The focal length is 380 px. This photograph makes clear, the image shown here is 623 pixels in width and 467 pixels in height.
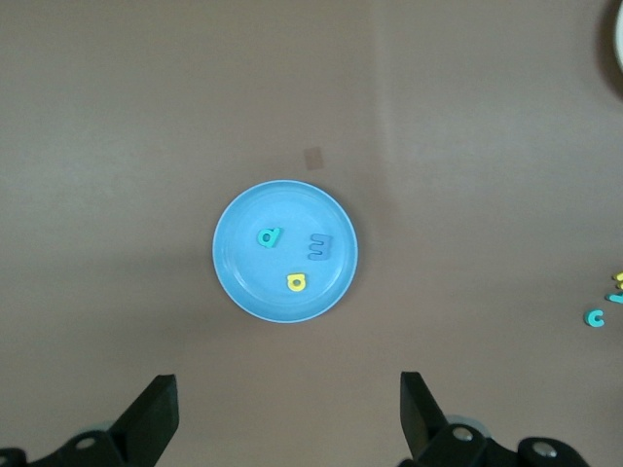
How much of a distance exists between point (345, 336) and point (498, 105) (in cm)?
38.8

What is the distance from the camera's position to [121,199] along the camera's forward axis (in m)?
0.54

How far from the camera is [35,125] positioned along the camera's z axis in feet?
1.73

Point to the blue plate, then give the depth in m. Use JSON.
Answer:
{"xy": [244, 282], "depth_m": 0.539}

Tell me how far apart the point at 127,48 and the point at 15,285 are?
0.38m

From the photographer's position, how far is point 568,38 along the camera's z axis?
49.9 cm

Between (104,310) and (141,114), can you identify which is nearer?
(141,114)

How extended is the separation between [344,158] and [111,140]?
32.8 centimetres

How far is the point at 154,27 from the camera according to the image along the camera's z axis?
0.51m

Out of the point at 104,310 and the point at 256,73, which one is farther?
the point at 104,310

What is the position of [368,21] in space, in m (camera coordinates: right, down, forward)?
(0.072, -0.289, 0.501)

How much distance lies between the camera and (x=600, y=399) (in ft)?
1.83

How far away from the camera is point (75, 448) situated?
10.1cm

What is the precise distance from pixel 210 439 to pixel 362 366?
10.30 inches

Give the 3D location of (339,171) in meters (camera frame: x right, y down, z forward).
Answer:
(0.034, -0.092, 0.526)

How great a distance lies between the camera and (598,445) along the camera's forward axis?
0.57m

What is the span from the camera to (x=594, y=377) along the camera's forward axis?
1.815ft

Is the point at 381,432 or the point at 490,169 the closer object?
the point at 490,169
